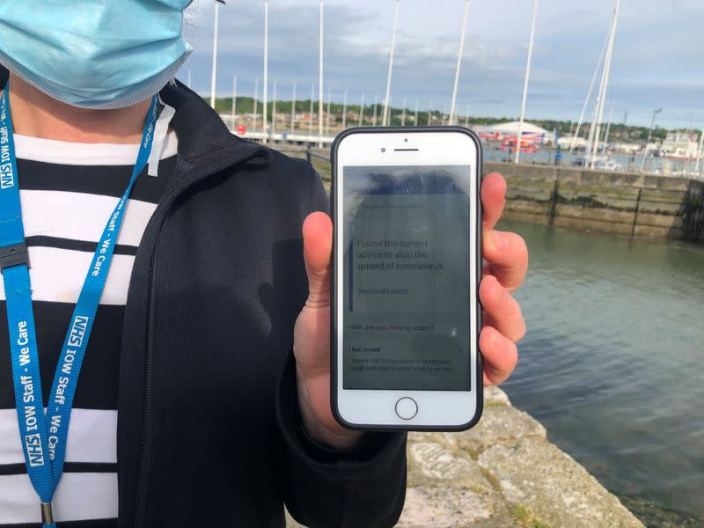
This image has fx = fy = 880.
<question>I need the length of the white smartphone. Report lengths in inches. Answer in a sentence.</question>
<answer>The maximum extent of the white smartphone is roughly 6.0 inches.</answer>
<question>Is the breadth of the white smartphone smaller than 7 inches? True or false?</question>
<answer>true</answer>
<question>Range to the white smartphone in inches? Answer in a sentence.</question>
<answer>The white smartphone appears at a camera distance of 17.5 inches.</answer>
